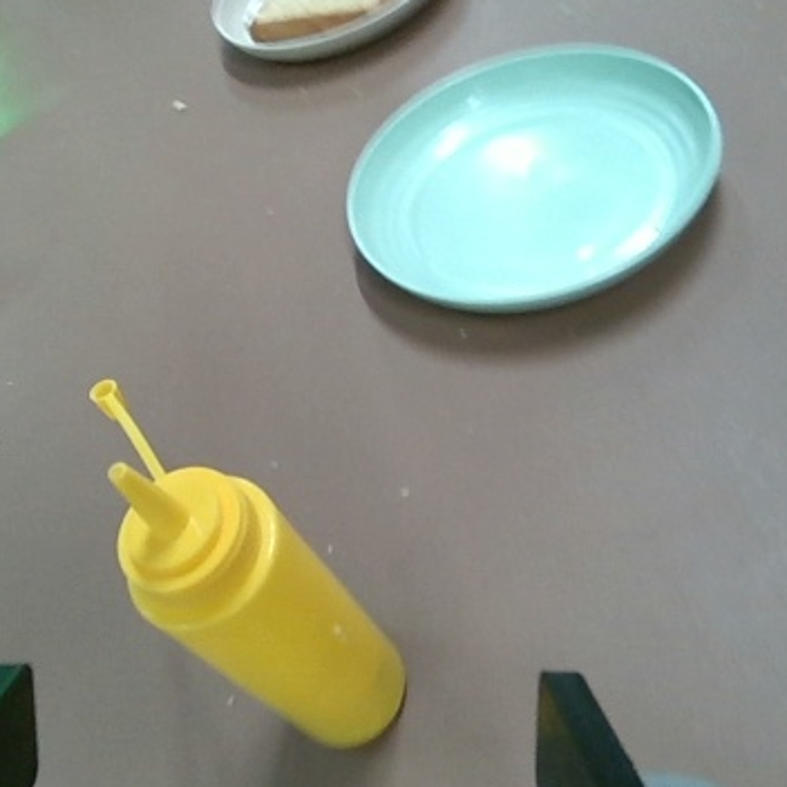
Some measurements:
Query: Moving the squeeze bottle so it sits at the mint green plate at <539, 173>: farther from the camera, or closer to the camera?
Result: farther
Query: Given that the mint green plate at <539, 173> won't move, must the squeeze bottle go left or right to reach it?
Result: right
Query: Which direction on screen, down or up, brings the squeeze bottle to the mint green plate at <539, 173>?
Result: up
